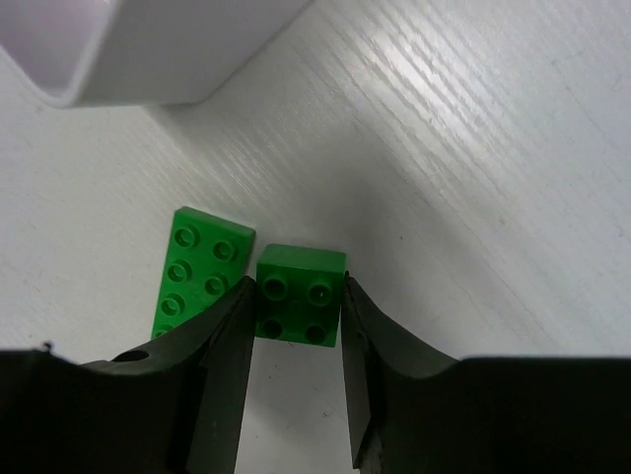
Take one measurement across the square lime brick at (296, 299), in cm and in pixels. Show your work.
Real size ≈ 3.6 cm
Edges: (291, 340), (303, 248)
Size in the image = √((303 - 291)² + (340 - 248)²) = 93 px
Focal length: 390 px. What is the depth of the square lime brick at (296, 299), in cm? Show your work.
Distance from the camera = focal length × real size / size in the image = 390 × 3.6 / 93 = 15.1 cm
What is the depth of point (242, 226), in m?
0.16
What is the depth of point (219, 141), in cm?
15.0
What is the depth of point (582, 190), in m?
0.14
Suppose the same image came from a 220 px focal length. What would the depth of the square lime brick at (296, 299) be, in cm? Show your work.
Distance from the camera = focal length × real size / size in the image = 220 × 3.6 / 93 = 8.5 cm
